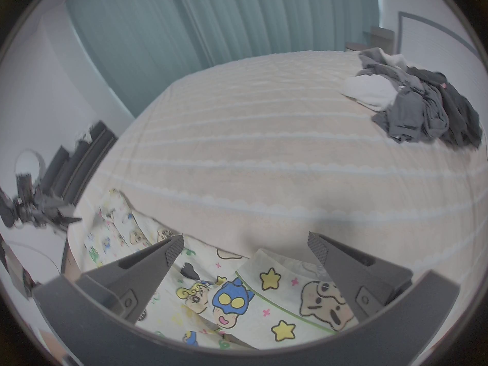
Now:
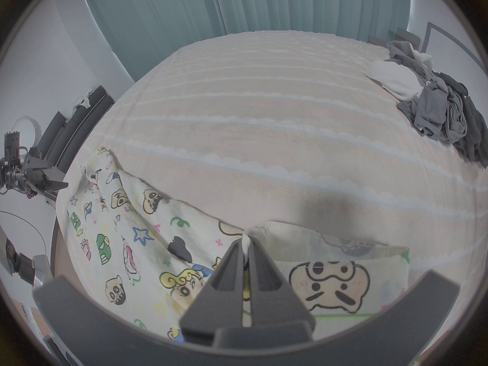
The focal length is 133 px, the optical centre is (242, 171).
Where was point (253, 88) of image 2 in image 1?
[238, 129]
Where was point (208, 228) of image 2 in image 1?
[210, 255]
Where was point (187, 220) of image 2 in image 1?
[194, 250]
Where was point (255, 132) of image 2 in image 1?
[240, 174]
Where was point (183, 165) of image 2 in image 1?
[186, 206]
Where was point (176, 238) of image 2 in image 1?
[186, 263]
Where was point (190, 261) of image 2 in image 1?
[198, 279]
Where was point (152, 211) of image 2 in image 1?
hidden
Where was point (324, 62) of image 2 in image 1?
[301, 89]
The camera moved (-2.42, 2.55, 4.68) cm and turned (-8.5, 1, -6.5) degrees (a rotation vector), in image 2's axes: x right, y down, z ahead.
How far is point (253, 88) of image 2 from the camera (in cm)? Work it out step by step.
Same point in image 1: (238, 129)
Lens distortion: too large to triangulate
Estimated depth ≈ 24.4 cm
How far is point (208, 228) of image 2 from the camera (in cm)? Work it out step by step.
Same point in image 1: (210, 255)
Lens distortion: too large to triangulate
Estimated depth ≈ 12.9 cm
